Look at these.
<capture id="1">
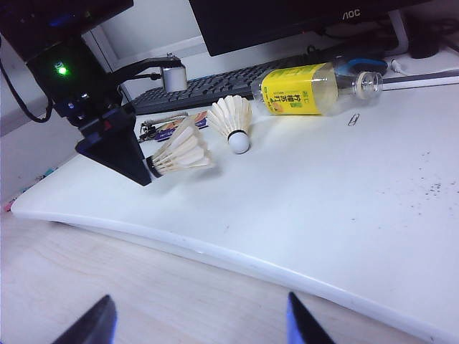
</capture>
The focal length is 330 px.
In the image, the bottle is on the right.
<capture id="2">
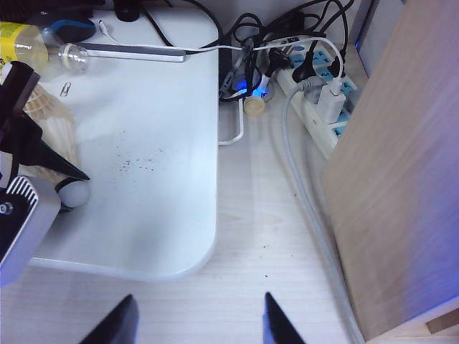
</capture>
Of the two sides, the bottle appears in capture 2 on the left.
